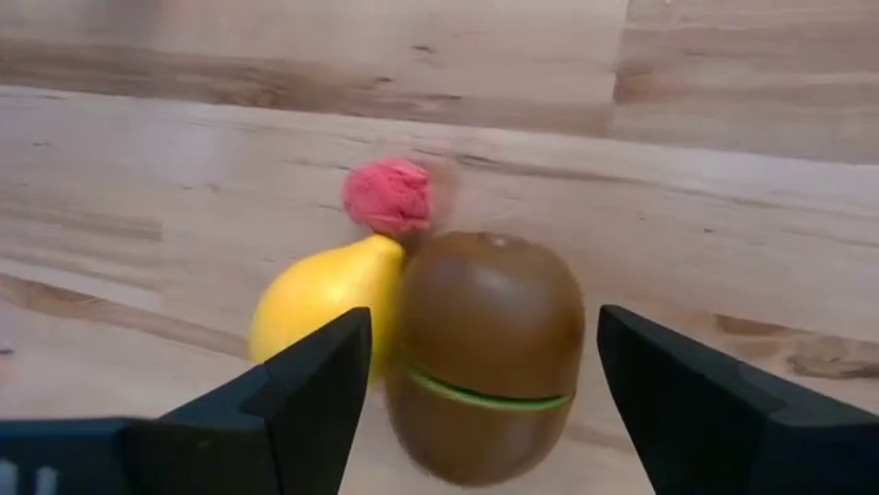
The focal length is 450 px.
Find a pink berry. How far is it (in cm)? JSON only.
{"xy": [387, 194], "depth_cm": 12.6}
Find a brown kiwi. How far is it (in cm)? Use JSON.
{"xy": [484, 356], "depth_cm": 10.0}
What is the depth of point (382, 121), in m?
0.14
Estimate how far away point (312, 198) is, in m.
0.16
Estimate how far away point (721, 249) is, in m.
0.12
